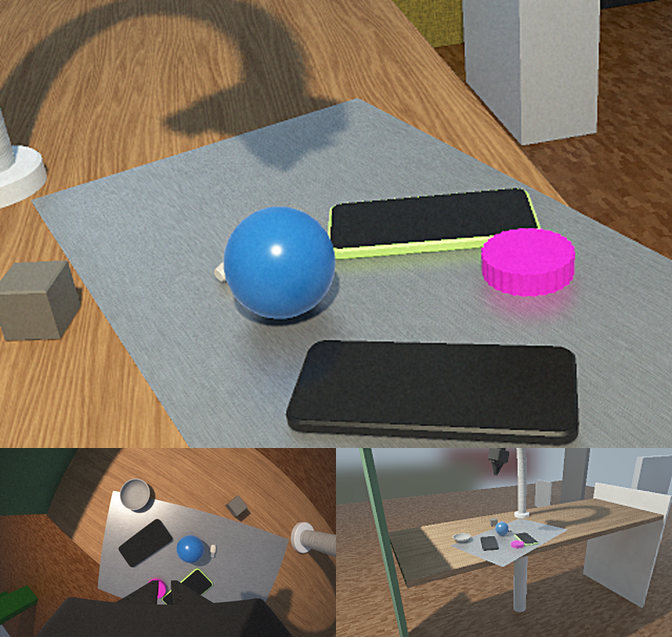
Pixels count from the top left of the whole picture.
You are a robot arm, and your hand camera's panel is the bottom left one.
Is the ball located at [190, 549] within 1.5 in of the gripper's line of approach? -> no
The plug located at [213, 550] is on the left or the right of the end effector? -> Right, I think.
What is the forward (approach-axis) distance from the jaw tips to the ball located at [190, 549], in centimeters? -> 21.1 cm more.
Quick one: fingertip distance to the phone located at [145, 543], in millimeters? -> 295 mm, roughly.
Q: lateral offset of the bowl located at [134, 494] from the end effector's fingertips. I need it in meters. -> 0.082 m left.
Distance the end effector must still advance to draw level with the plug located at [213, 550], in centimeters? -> About 25.5 cm, forward only.
